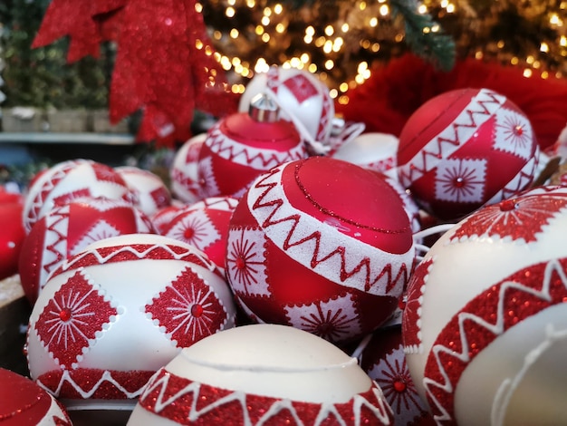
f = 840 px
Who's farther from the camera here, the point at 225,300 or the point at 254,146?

It would be the point at 254,146.

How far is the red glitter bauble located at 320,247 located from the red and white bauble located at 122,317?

My estimate is 8.2 centimeters.

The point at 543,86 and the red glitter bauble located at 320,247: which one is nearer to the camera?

Pretty sure it's the red glitter bauble located at 320,247.

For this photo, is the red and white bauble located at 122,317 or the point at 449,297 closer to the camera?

The point at 449,297 is in front.

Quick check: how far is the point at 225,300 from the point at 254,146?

Straight line: 11.1 centimeters.

